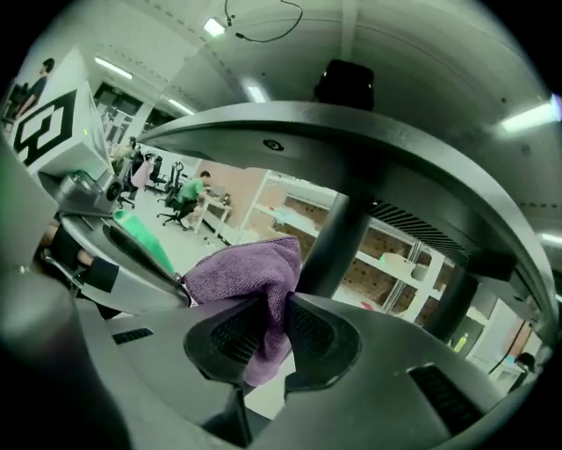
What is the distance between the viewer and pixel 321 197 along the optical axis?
1462 mm

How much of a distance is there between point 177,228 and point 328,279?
281.1 cm

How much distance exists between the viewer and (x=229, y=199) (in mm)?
2965

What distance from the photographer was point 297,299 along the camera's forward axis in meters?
0.09

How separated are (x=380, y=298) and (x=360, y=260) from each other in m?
0.54

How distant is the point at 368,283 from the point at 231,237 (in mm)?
2485

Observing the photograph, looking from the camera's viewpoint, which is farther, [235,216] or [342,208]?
[235,216]

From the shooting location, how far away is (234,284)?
0.09 meters

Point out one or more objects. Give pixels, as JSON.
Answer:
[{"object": "TV stand", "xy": [351, 132]}]

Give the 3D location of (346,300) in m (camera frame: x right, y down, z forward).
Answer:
(0.585, 0.641, 0.995)

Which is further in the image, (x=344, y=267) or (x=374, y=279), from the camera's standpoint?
(x=374, y=279)

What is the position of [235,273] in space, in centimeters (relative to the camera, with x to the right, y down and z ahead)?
(-3.3, 3.6, 9.6)

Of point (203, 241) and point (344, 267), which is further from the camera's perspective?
point (203, 241)

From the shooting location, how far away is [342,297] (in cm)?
102.4

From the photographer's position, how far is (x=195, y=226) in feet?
7.83

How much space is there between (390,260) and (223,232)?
2.91 metres

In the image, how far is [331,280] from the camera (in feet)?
0.45

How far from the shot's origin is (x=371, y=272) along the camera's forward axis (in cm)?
138.3
